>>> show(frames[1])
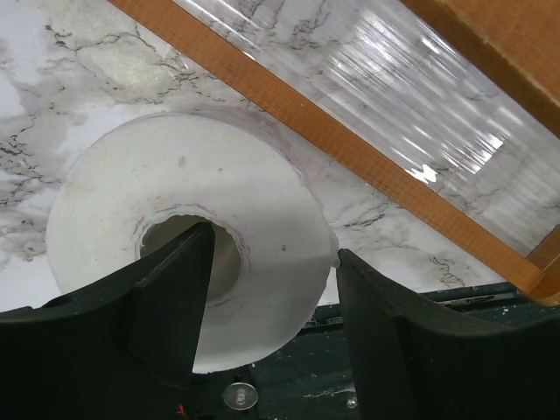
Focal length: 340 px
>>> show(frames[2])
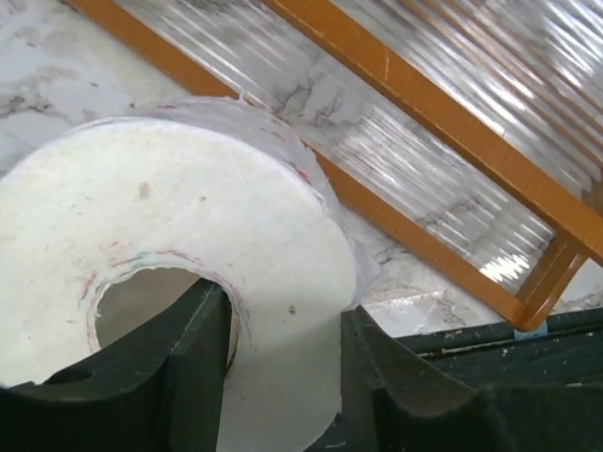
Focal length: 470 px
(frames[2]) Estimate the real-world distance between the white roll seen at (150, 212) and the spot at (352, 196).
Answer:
Approximately 27.7 cm
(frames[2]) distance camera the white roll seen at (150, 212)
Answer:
Approximately 12.6 cm
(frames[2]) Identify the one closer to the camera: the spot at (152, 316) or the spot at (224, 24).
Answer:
The spot at (152, 316)
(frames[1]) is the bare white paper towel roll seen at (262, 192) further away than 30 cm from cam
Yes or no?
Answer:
No
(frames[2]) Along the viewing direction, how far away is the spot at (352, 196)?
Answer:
Approximately 38.9 cm
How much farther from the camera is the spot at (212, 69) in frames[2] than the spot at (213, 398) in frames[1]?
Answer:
9.4 cm
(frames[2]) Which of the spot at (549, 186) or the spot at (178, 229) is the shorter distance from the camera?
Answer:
The spot at (178, 229)
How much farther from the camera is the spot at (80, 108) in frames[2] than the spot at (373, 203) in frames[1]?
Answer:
13.1 cm
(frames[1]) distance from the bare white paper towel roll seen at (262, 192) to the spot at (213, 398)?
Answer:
Approximately 24.8 cm
